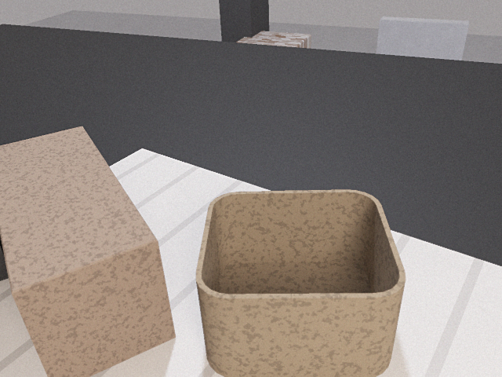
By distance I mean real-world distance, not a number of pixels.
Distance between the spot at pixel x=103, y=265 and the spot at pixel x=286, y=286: 5.4 in
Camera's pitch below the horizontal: 32 degrees
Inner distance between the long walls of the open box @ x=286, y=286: 3.7 in
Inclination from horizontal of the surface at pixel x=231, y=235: 90 degrees
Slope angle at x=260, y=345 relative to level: 90 degrees
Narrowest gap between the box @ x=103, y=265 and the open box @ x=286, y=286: 0.8 in
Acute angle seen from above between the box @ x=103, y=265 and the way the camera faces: 28 degrees
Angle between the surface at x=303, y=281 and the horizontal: 0 degrees
